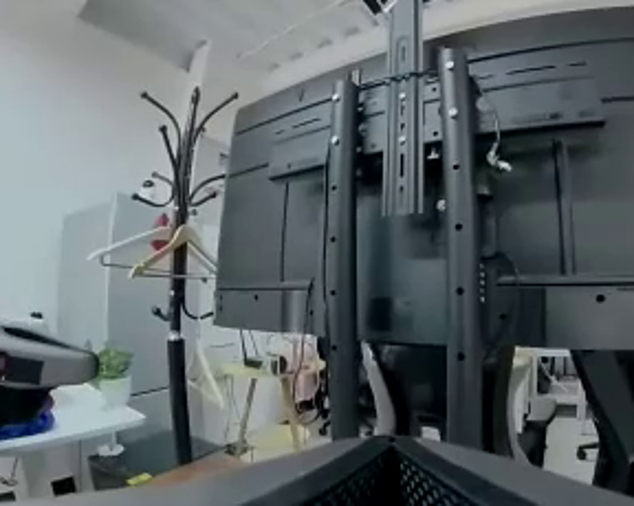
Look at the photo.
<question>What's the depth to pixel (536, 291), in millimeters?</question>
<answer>443 mm</answer>
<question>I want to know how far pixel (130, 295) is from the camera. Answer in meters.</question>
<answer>1.348 m</answer>
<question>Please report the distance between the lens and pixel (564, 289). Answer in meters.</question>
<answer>0.408 m</answer>
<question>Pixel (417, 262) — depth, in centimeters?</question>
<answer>56.0 cm</answer>
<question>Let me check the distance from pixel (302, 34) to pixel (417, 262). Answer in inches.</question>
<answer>89.3 in</answer>
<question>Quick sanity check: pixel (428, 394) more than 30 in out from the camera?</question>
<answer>yes</answer>
